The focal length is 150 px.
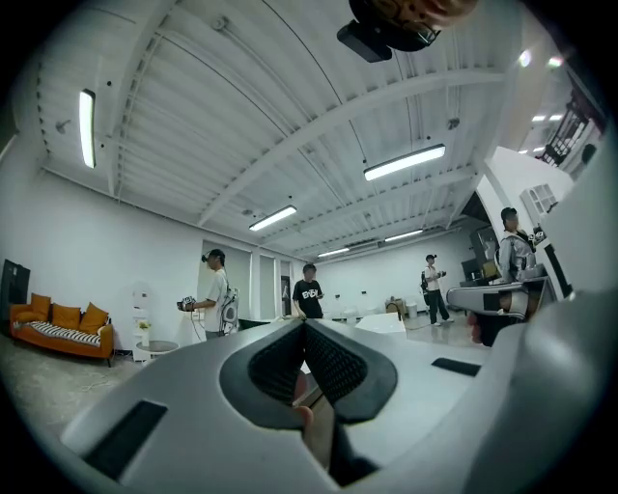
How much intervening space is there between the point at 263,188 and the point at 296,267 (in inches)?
150.03

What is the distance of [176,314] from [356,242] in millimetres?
5425

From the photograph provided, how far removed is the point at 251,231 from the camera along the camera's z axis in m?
3.78

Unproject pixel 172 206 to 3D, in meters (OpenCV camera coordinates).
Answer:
(-2.740, -0.833, 2.313)

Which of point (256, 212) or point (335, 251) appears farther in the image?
point (335, 251)

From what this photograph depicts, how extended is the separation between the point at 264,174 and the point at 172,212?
214.6 centimetres

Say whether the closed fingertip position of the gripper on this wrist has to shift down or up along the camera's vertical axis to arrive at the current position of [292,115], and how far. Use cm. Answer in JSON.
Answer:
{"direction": "up", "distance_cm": 146.3}

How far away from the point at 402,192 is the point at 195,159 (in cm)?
347.0

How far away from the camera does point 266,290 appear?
445.8 centimetres

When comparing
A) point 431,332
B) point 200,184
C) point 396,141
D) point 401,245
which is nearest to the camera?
point 396,141

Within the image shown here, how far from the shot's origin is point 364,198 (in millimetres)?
2762

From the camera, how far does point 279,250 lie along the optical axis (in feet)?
16.37

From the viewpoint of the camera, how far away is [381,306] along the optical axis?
183.44 inches

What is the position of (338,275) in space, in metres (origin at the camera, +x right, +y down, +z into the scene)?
(1.298, 1.126, 5.658)

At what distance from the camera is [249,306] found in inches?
150.36

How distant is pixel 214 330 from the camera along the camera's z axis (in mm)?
1289

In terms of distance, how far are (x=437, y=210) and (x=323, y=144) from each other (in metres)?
3.90

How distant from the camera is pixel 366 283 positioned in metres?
5.09

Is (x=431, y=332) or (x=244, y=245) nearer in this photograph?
(x=431, y=332)

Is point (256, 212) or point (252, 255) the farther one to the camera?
point (252, 255)

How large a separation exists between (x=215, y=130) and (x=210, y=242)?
8.779 ft

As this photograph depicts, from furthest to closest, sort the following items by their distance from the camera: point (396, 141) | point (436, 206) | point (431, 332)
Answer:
1. point (436, 206)
2. point (431, 332)
3. point (396, 141)

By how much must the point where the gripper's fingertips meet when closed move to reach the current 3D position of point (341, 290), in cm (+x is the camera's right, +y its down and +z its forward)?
(138.1, 165.9, 536.9)

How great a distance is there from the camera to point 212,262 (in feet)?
5.12

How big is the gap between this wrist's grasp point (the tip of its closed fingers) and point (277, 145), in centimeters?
198.8

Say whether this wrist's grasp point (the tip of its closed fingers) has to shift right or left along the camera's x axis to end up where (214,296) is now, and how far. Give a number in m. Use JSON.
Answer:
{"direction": "left", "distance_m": 0.981}

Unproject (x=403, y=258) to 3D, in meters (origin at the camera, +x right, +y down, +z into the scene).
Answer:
(3.476, 0.386, 4.633)
